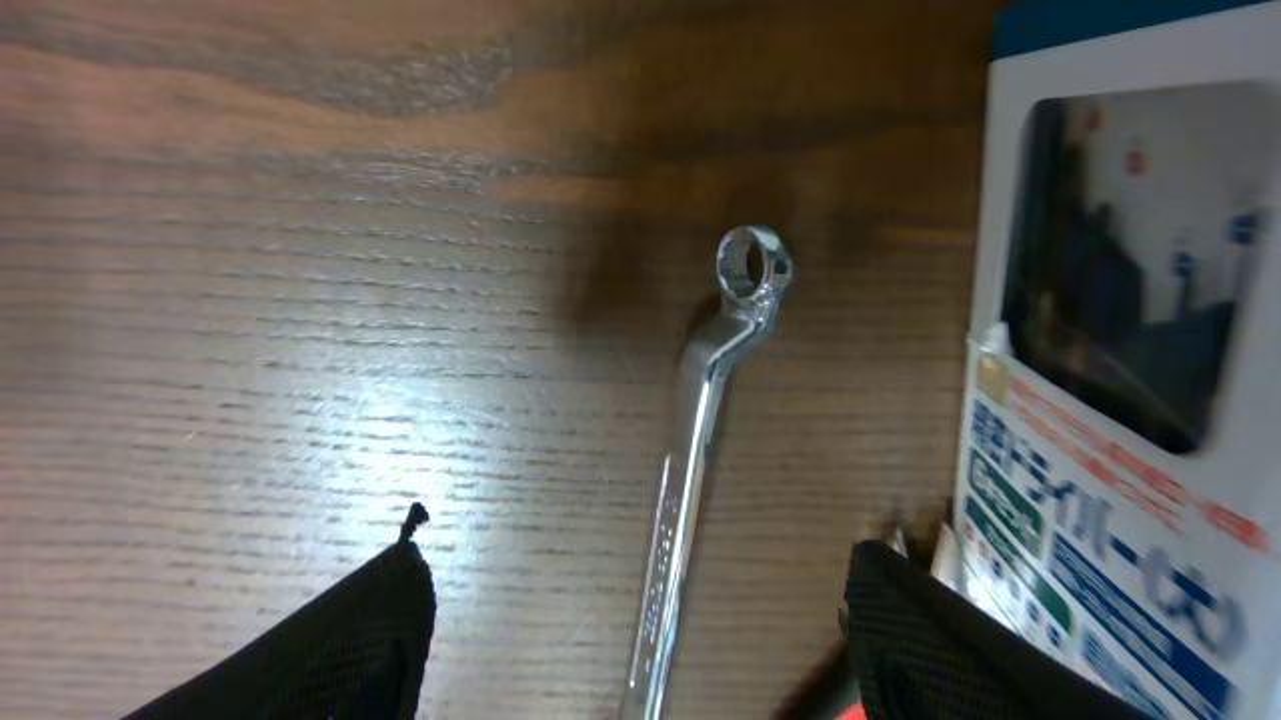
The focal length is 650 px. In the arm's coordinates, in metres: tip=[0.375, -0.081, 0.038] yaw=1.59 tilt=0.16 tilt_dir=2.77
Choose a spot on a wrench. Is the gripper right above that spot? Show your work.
Wrench: at (753, 263)
Spot straight below the gripper: (621, 449)
Offset right in the image ≈ 0.026 m
Offset up in the image ≈ 0.043 m
Image right, in the arm's axes = (cos(yaw), sin(yaw)) = (cos(1.59), sin(1.59)) = (-0.019, 1.000)
Image up, in the arm's axes = (-sin(yaw), cos(yaw)) = (-1.000, -0.019)
Move = offset right × image right + offset up × image up = 0.026 × (-0.019, 1.000) + 0.043 × (-1.000, -0.019) = (-0.043, 0.025) m
Goal = tip + move = (0.375, -0.081) + (-0.043, 0.025) = (0.332, -0.056) m
Distance to move = √((-0.043)² + 0.025²) = 0.050 m
Lined up (within 0.02 m)? 0.050 ≥ 0.02, so no
